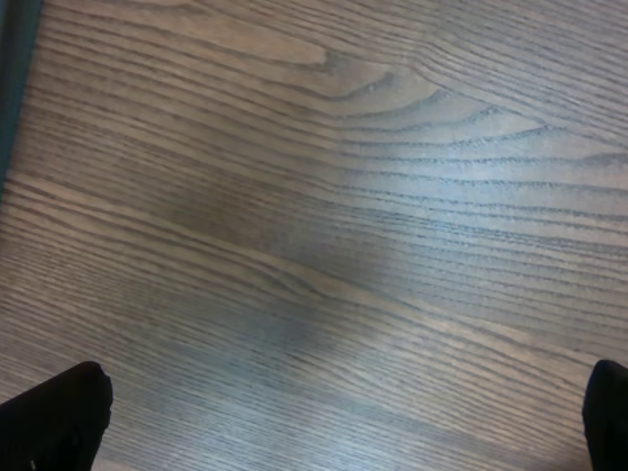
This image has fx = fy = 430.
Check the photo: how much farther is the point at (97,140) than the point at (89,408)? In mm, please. Approximately 169 millimetres
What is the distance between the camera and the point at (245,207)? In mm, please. Approximately 255 millimetres
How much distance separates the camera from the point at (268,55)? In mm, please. Approximately 244 millimetres
